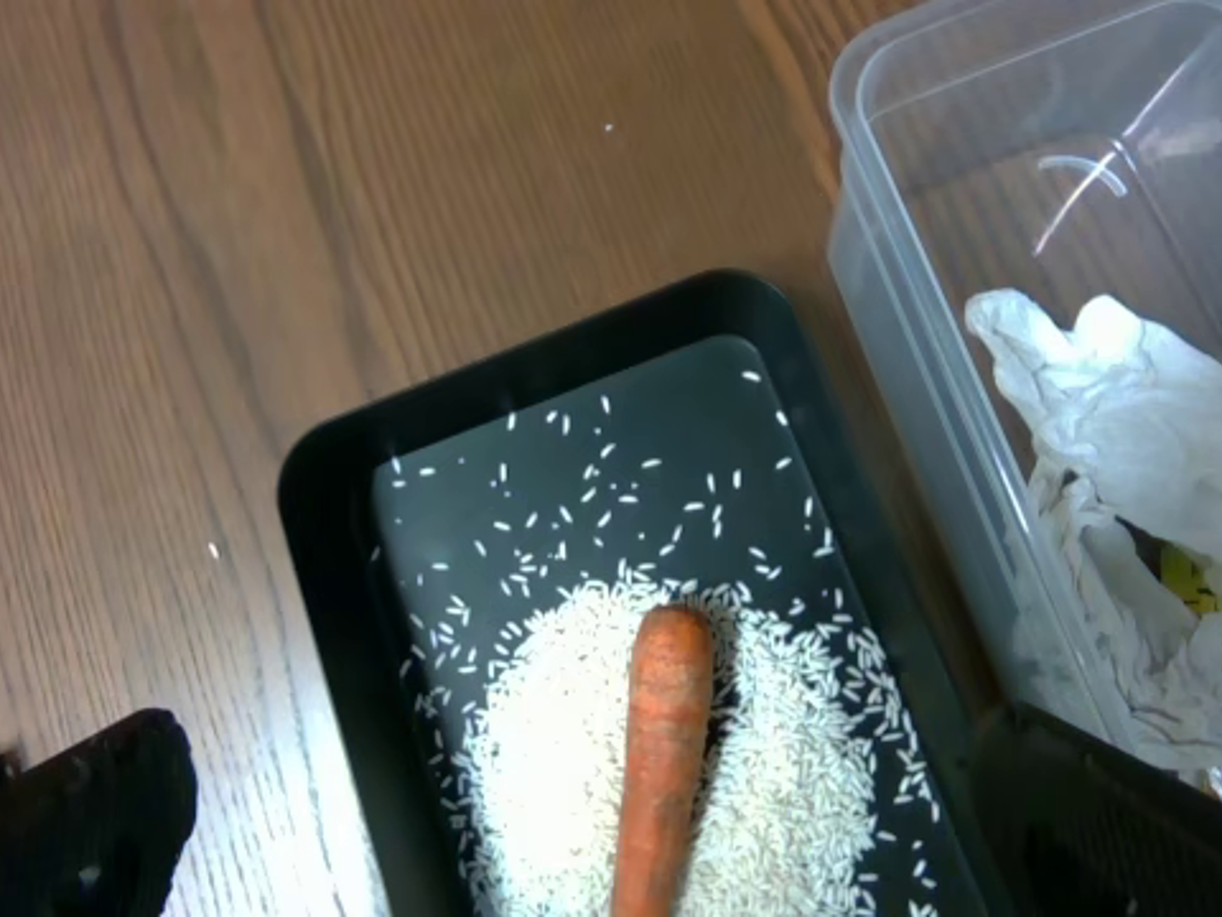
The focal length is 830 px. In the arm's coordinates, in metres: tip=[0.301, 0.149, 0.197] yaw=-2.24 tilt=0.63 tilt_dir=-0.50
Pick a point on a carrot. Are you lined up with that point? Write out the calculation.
Carrot: at (663, 742)
Where the gripper would land if it went straight down: (638, 653)
Offset right in the image ≈ 0.008 m
Offset up in the image ≈ -0.028 m
Image right, in the arm's axes = (cos(yaw), sin(yaw)) = (cos(-2.24), sin(-2.24)) = (-0.620, -0.784)
Image up, in the arm's axes = (-sin(yaw), cos(yaw)) = (0.784, -0.620)
Move = offset right × image right + offset up × image up = 0.008 × (-0.620, -0.784) + (-0.028) × (0.784, -0.620) = (-0.027, 0.011) m
New position = tip + move = (0.301, 0.149) + (-0.027, 0.011) = (0.274, 0.160) m
Distance to move = √((-0.027)² + 0.011²) = 0.029 m
Lined up (within 0.02 m)? 0.029 ≥ 0.02, so no
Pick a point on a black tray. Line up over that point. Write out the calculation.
Black tray: at (327, 485)
Where the gripper would land if it went straight down: (638, 653)
Offset right in the image ≈ -0.114 m
Offset up in the image ≈ 0.057 m
Image right, in the arm's axes = (cos(yaw), sin(yaw)) = (cos(-2.24), sin(-2.24)) = (-0.620, -0.784)
Image up, in the arm's axes = (-sin(yaw), cos(yaw)) = (0.784, -0.620)
Move = offset right × image right + offset up × image up = -0.114 × (-0.620, -0.784) + 0.057 × (0.784, -0.620) = (0.115, 0.054) m
New position = tip + move = (0.301, 0.149) + (0.115, 0.054) = (0.416, 0.203) m
Distance to move = √(0.115² + 0.054²) = 0.127 m
Lined up before the move (within 0.02 m)? 0.127 ≥ 0.02, so no
